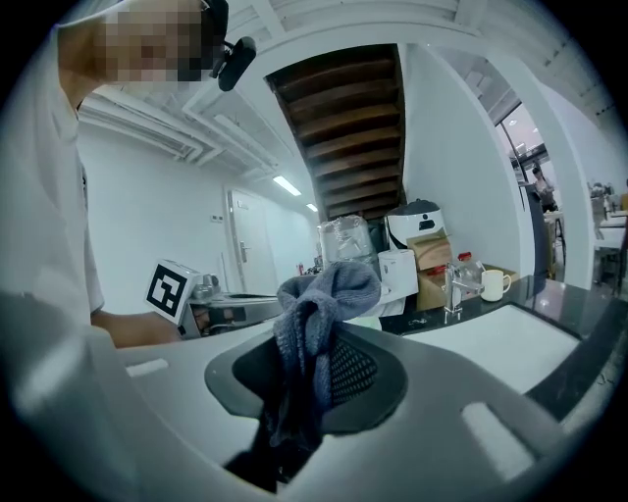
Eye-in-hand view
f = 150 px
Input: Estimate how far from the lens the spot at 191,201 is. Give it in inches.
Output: That's 59.0 in.
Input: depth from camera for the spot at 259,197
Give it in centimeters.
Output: It's roughly 289.9 cm from the lens.
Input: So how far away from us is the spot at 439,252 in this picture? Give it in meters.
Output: Its depth is about 0.923 m.
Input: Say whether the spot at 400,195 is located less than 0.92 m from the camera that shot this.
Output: No.
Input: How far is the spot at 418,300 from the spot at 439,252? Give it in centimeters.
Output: Approximately 41.3 cm.
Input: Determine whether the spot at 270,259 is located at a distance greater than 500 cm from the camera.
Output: No.
